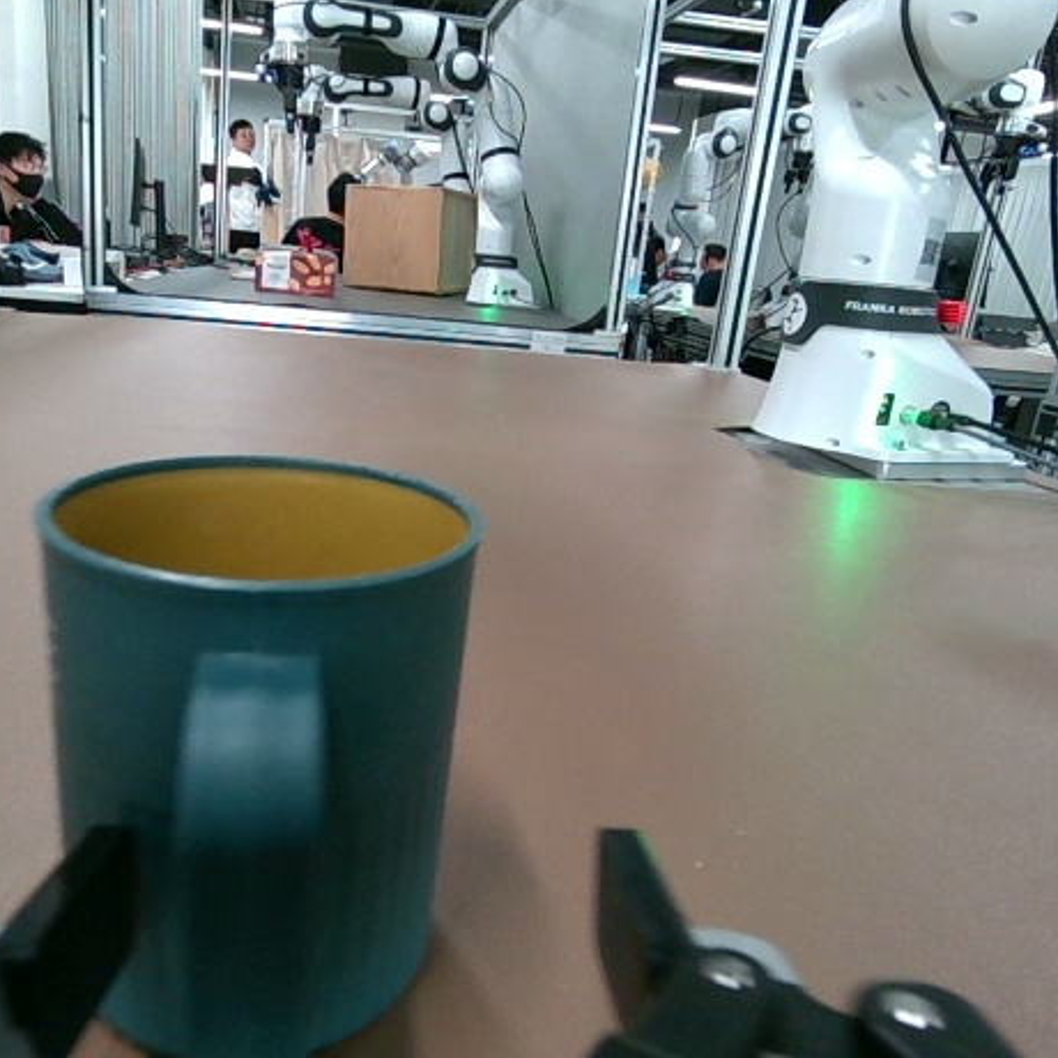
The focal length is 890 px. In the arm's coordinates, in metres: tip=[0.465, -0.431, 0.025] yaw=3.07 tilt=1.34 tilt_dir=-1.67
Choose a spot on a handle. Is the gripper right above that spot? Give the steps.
Handle: at (249, 776)
Going straight down, the gripper lands at: (358, 997)
Offset right in the picture ≈ -0.015 m
Offset up in the picture ≈ -0.036 m (measured parallel to the ground, though from here the point appears above the landing spot)
Picture right, in the arm's axes = (cos(yaw), sin(yaw)) = (cos(3.07), sin(3.07)) = (-0.997, 0.072)
Picture up, in the arm's axes = (-sin(yaw), cos(yaw)) = (-0.072, -0.997)
Move = offset right × picture right + offset up × picture up = -0.015 × (-0.997, 0.072) + (-0.036) × (-0.072, -0.997) = (0.018, 0.035) m
Goal = tip + move = (0.465, -0.431) + (0.018, 0.035) = (0.483, -0.396) m
Distance to move = √(0.018² + 0.035²) = 0.039 m
Lined up (within 0.02 m)? 0.039 ≥ 0.02, so no
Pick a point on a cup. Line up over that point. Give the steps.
Cup: at (261, 610)
Going straight down, the gripper lands at: (358, 997)
Offset right in the picture ≈ -0.017 m
Offset up in the picture ≈ -0.018 m (measured parallel to the ground, though from here the point appears above the landing spot)
Picture right, in the arm's axes = (cos(yaw), sin(yaw)) = (cos(3.07), sin(3.07)) = (-0.997, 0.072)
Picture up, in the arm's axes = (-sin(yaw), cos(yaw)) = (-0.072, -0.997)
Move = offset right × picture right + offset up × picture up = -0.017 × (-0.997, 0.072) + (-0.018) × (-0.072, -0.997) = (0.018, 0.017) m
Goal = tip + move = (0.465, -0.431) + (0.018, 0.017) = (0.483, -0.414) m
Distance to move = √(0.018² + 0.017²) = 0.025 m
Lined up to begin with (within 0.02 m)? 0.025 ≥ 0.02, so no
